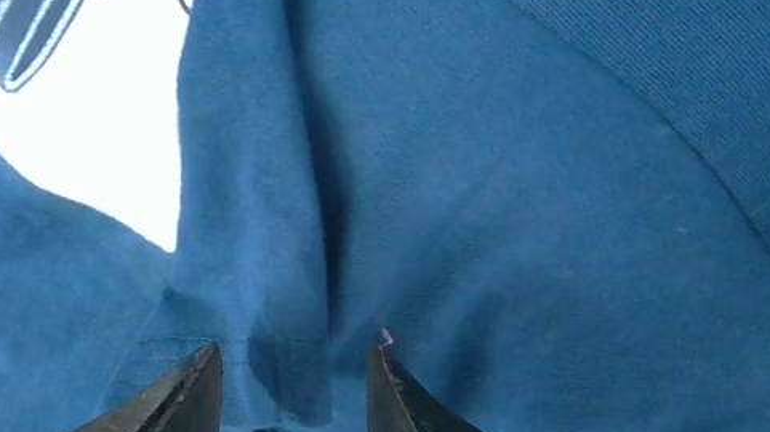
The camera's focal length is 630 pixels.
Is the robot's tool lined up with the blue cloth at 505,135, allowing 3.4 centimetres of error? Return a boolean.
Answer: False
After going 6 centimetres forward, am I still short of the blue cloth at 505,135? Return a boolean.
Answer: False
